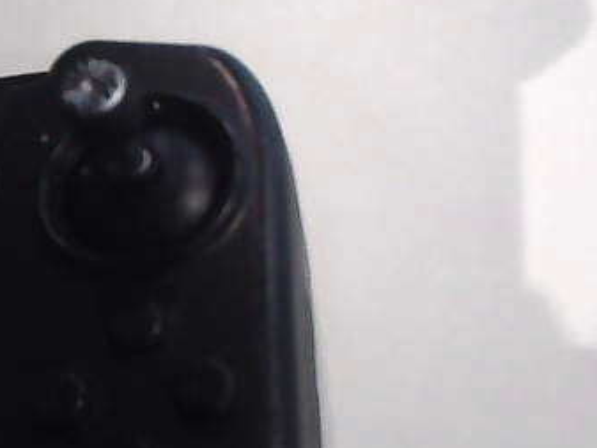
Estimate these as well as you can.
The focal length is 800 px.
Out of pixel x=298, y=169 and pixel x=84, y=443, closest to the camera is pixel x=84, y=443.
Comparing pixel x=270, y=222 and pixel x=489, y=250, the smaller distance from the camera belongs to pixel x=270, y=222.
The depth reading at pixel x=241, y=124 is 107 mm.
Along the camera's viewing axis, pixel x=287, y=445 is 88 mm out.
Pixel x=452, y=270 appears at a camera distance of 141 mm.
